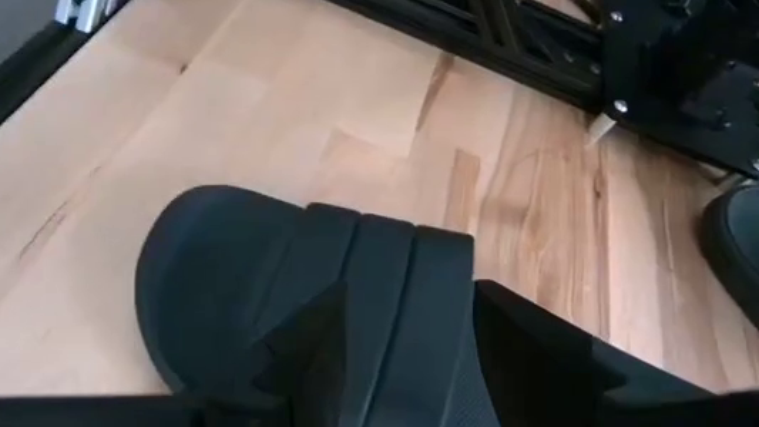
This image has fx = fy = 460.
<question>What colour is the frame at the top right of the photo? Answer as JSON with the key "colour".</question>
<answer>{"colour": "black"}</answer>
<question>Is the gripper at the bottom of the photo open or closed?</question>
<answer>The gripper is open.</answer>
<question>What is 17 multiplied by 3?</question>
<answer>51</answer>
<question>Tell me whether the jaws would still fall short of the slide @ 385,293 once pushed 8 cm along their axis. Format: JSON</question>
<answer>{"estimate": false}</answer>
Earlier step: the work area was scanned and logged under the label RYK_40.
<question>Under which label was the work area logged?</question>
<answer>RYK_40</answer>
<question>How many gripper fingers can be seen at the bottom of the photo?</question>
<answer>Two fingers</answer>
